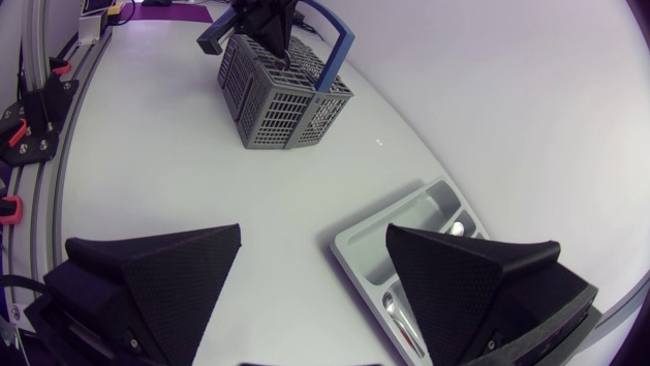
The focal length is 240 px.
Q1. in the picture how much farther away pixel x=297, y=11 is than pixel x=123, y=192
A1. 78.8cm

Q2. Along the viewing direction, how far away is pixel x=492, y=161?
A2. 57.9cm

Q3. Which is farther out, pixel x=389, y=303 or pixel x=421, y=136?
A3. pixel x=421, y=136

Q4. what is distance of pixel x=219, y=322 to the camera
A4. 18.0cm

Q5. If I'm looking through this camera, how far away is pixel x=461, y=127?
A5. 63.6cm

